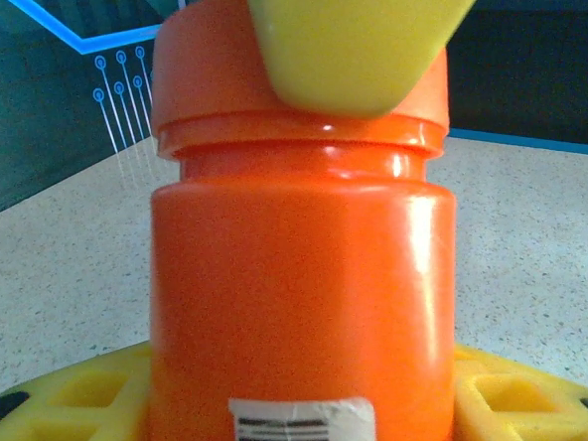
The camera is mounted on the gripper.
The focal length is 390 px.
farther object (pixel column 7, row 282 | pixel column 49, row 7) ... Pixel column 49, row 7
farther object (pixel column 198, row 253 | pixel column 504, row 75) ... Pixel column 504, row 75
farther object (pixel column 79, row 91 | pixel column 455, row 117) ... Pixel column 455, row 117
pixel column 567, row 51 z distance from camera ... 516mm
